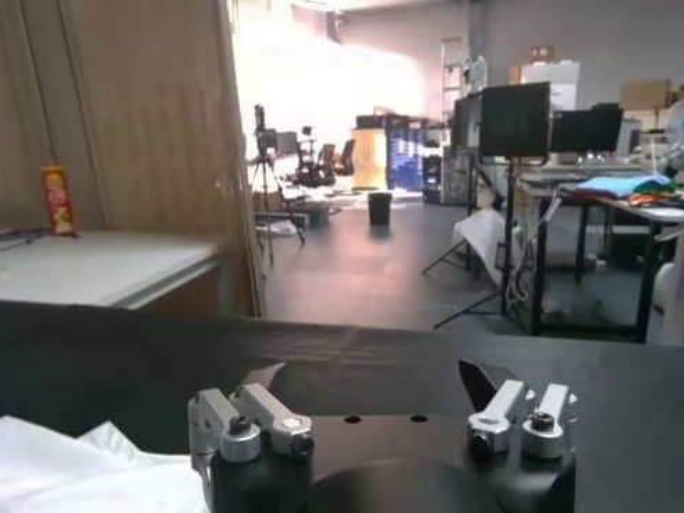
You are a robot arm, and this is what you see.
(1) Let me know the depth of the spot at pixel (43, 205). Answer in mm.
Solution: around 1690 mm
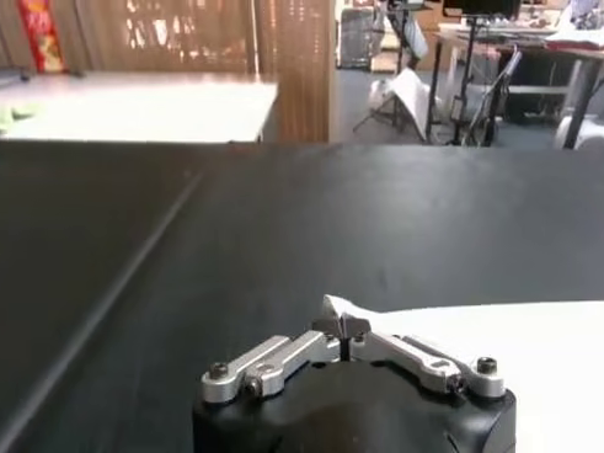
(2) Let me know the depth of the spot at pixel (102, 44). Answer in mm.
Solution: around 1181 mm
